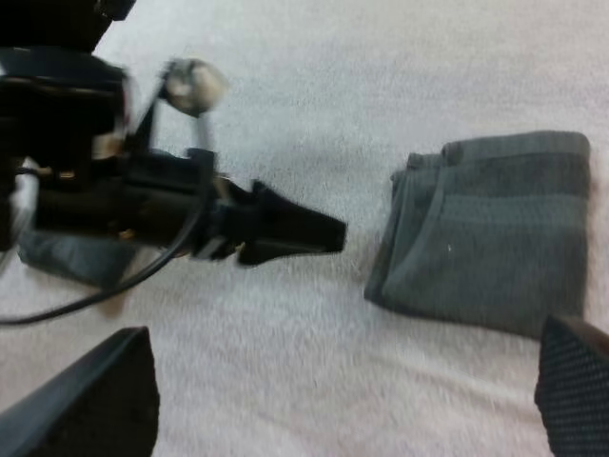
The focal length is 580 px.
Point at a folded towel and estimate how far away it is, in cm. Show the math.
Pixel: (495, 238)
Endpoints: (386, 223), (587, 238)
Apparent span = √((587 − 386)² + (238 − 223)²) = 202 px
True span ≈ 15.9 cm
Depth = focal length × true span ÷ apparent span = 580 × 15.9 ÷ 202 = 45.7 cm
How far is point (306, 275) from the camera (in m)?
0.518
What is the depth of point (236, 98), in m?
0.654
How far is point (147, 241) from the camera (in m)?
0.342
